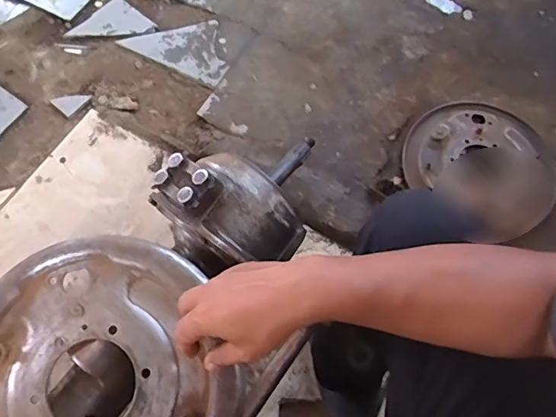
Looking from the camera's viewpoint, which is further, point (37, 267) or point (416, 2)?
point (416, 2)

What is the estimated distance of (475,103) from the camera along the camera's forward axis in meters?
0.994

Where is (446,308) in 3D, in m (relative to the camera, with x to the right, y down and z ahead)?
(0.131, 0.078, 0.362)

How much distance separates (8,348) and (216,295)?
0.265 m

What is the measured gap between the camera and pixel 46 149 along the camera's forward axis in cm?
100.7

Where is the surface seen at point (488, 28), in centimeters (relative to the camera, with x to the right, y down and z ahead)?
(48.1, -41.0, 105.7)

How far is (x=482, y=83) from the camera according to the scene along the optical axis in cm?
100.4

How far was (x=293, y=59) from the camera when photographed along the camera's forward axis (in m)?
1.059

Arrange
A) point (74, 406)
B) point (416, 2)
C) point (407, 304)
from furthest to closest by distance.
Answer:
point (416, 2) → point (74, 406) → point (407, 304)

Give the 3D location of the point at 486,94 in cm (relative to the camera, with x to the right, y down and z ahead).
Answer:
(45.0, -24.6, 100.0)

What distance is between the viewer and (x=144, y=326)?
494 mm

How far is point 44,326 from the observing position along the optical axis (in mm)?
501

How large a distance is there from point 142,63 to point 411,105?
0.606 metres

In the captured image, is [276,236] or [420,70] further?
[420,70]

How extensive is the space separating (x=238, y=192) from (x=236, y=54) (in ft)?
2.047

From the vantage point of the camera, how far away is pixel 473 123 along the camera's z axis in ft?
3.166

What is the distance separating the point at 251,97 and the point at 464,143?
45.5 cm

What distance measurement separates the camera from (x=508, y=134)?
0.949 metres

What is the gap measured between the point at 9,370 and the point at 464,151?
82.9 cm

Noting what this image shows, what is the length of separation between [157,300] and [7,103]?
762mm

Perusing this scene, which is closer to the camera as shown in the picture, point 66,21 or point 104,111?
point 104,111

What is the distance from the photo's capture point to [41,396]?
1.567 ft

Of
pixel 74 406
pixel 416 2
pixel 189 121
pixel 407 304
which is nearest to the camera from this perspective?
pixel 407 304
